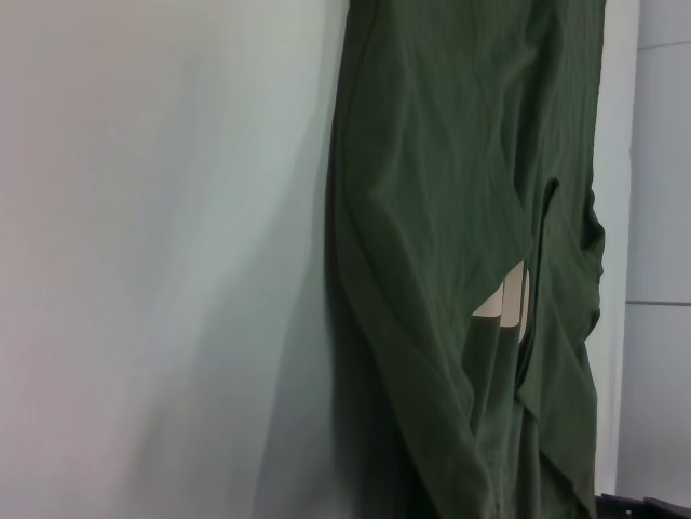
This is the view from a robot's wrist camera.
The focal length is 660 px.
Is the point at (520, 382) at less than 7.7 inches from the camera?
No.
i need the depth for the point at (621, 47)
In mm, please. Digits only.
804
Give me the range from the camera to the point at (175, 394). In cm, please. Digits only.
15.3
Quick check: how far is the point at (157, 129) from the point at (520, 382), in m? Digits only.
0.290
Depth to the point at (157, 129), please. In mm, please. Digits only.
147
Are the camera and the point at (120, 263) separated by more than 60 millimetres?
Yes.
